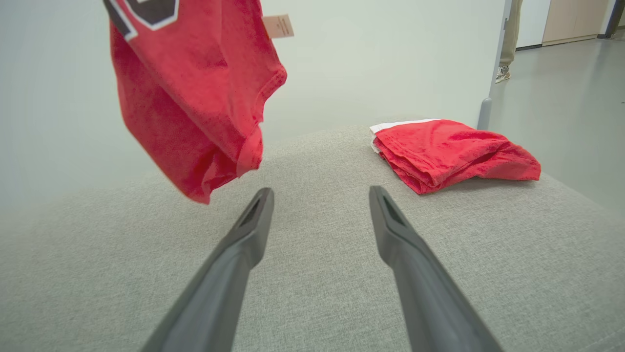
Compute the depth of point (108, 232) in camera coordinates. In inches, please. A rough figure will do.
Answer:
13
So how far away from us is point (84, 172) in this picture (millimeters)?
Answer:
788
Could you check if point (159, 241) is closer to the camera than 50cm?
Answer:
yes
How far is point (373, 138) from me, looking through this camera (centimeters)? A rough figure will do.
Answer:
39
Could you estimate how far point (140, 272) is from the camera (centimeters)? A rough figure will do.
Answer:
25
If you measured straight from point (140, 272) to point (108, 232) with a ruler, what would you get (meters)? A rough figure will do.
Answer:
0.12
